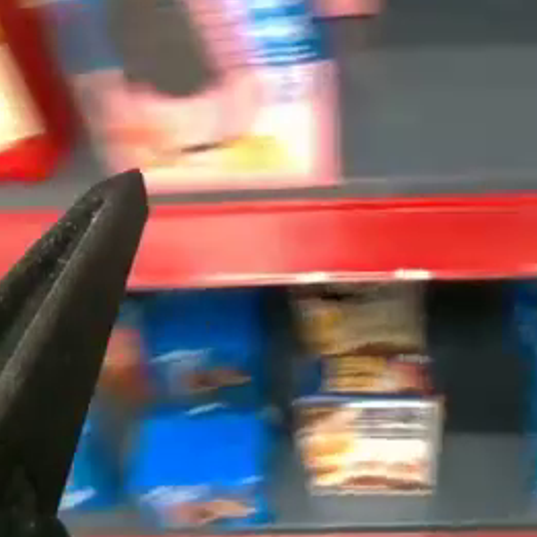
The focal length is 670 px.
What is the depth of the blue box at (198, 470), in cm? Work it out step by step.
Real size ≈ 9.6 cm
Edges: (198, 410), (198, 527)
Size in pixels = 527 - 410 = 117 px
Depth = focal length × real size / size in pixels = 670 × 9.6 / 117 = 55.0 cm
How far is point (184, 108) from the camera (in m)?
0.206
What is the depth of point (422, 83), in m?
0.311
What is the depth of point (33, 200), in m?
0.228
